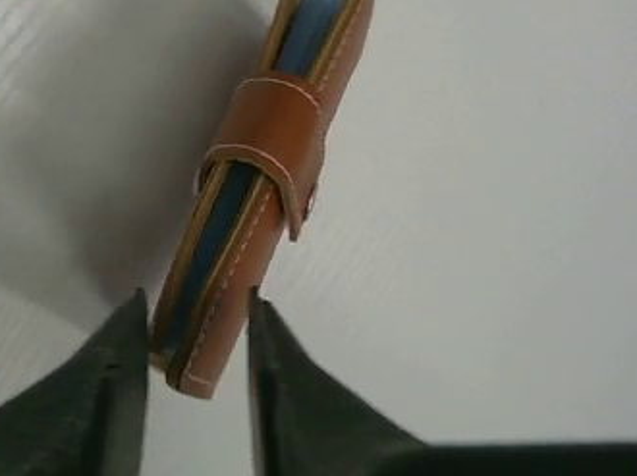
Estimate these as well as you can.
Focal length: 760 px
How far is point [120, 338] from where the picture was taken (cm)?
11.7 cm
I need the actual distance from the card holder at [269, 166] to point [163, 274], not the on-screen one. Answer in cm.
7.9 cm
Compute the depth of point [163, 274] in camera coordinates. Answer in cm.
23.0 cm
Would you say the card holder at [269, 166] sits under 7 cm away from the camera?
no
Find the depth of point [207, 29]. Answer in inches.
8.5 in
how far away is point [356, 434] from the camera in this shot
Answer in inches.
3.3 in
